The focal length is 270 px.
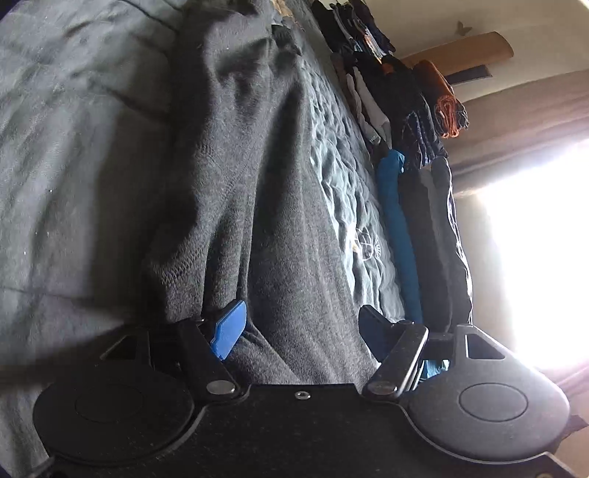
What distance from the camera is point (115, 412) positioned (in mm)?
45

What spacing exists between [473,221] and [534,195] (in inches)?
17.89

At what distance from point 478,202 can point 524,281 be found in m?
0.54

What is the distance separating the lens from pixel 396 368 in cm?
6.7

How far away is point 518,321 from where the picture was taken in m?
1.17

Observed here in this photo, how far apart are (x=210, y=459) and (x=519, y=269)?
5.695ft

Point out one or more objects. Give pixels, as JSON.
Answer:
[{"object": "garment", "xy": [258, 184]}]

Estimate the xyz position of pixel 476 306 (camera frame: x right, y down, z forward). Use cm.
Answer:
(99.6, 35.8, 131.4)

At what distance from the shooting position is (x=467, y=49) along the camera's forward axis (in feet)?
4.35

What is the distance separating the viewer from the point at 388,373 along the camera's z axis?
66mm

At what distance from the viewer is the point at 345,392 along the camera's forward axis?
0.199 ft

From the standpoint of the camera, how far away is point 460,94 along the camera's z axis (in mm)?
1340

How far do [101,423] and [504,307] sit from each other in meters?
1.73

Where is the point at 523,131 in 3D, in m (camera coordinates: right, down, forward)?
(1.273, -0.643, 1.102)

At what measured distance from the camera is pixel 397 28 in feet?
5.25
